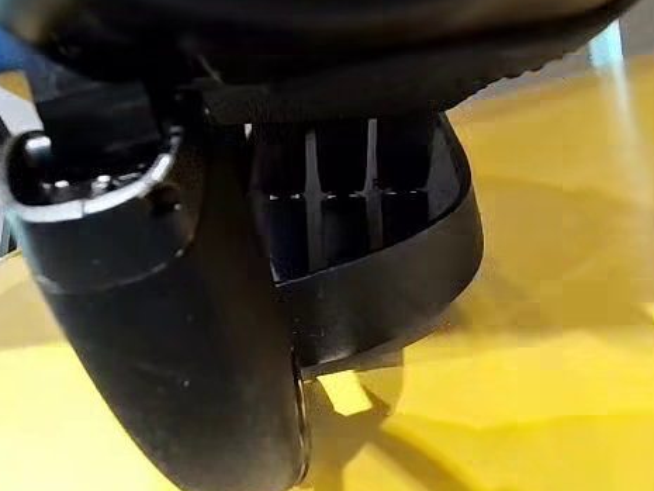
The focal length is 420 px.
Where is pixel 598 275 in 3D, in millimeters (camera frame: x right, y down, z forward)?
(93, 10, 157)

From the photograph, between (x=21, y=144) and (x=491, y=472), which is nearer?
(x=21, y=144)

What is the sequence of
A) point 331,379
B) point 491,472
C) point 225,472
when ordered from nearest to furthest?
point 225,472, point 491,472, point 331,379

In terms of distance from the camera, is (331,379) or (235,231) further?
(331,379)

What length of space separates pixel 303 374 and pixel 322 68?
0.237ft

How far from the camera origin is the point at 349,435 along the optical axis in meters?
0.13

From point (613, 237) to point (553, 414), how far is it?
0.296 feet

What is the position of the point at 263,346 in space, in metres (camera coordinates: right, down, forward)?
(-0.010, 0.016, 0.066)

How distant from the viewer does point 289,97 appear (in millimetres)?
59

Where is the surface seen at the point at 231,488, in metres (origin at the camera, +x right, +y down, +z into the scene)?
(-0.017, 0.043, 0.077)

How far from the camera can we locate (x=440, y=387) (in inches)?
5.25

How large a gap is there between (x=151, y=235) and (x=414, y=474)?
0.319ft

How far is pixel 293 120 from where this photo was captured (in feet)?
0.22

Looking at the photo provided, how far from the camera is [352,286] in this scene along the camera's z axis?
9.6 cm

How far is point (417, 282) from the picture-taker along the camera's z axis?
3.98 inches

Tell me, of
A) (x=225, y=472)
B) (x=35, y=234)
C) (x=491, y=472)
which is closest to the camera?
(x=35, y=234)

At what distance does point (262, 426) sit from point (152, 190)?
0.142 ft

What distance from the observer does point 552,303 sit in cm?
15.1

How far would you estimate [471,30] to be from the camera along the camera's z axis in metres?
0.05

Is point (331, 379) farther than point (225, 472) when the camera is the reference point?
Yes

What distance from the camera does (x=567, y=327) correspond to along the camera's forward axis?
0.14 meters

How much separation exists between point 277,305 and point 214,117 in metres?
0.03
